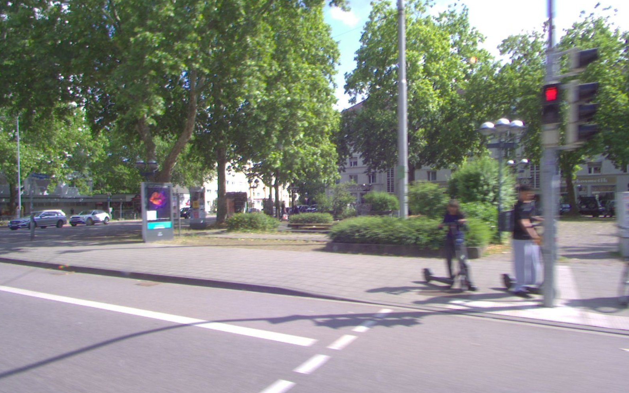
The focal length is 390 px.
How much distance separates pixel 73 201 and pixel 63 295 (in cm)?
7004

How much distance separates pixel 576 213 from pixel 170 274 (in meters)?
40.1

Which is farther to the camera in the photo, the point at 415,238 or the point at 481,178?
the point at 481,178

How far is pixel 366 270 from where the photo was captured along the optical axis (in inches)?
353

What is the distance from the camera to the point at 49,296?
7.45 metres

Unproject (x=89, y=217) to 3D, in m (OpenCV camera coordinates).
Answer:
(-21.95, 1.98, 38.44)

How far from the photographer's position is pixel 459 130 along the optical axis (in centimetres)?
3802

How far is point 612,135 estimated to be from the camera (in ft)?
94.5

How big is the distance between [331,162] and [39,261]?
72.6ft

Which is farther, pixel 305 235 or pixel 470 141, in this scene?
pixel 470 141

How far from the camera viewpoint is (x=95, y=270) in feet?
33.6

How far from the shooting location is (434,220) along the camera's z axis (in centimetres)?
1203

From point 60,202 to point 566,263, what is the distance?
7653 centimetres

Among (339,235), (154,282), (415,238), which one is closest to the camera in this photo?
(154,282)

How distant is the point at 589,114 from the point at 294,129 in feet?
52.9

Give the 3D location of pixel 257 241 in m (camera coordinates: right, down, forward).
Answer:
(-2.37, 1.82, 16.16)

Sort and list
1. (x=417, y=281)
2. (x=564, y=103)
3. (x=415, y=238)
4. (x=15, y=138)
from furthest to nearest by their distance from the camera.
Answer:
1. (x=15, y=138)
2. (x=415, y=238)
3. (x=417, y=281)
4. (x=564, y=103)

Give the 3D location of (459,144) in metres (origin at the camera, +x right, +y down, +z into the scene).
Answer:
(15.62, -5.34, 41.80)

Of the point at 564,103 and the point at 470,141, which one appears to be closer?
the point at 564,103

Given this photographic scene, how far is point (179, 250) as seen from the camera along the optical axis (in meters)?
13.4

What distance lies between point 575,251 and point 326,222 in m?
16.6

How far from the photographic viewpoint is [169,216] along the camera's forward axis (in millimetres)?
16855

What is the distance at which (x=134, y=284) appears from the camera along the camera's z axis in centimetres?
866
